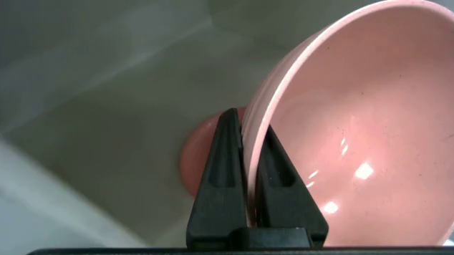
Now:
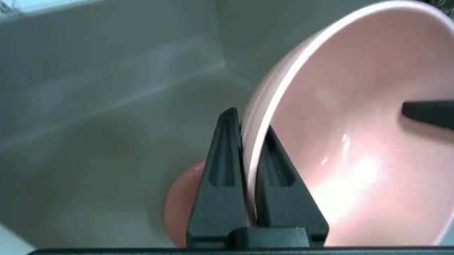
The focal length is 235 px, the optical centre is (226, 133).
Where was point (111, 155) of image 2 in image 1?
[109, 132]
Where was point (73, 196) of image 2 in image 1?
[79, 178]
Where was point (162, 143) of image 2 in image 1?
[160, 111]
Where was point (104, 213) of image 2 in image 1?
[119, 188]
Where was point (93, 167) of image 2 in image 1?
[92, 147]
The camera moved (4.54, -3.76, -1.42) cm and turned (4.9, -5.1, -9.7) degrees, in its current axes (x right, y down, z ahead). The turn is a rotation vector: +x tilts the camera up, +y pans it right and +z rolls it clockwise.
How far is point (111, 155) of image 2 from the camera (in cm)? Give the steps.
Same point in image 1: (109, 132)
Lens distortion: small
Without the rotation = (109, 132) rotated by (-4.9, 5.1, 9.7) degrees = (134, 134)
Parallax in x = 134 - 111 = 23 px
Pixels from centre = 134 - 226 = -92 px
Depth = (focal length * move right - pixels from centre * move ahead) / parallax = (235 * 4.54 - (-92) * (-1.42)) / 23 = (1066.9 - 130.64) / 23 = 936.26 / 23 = 40.7 cm
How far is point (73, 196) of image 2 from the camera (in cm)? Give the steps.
Same point in image 1: (79, 178)
Lens distortion: small
Without the rotation = (79, 178) rotated by (-4.9, 5.1, 9.7) degrees = (98, 173)
Parallax in x = 98 - 73 = 25 px
Pixels from centre = 98 - 226 = -128 px
Depth = (focal length * move right - pixels from centre * move ahead) / parallax = (235 * 4.54 - (-128) * (-1.42)) / 25 = (1066.9 - 181.76) / 25 = 885.14 / 25 = 35.4 cm
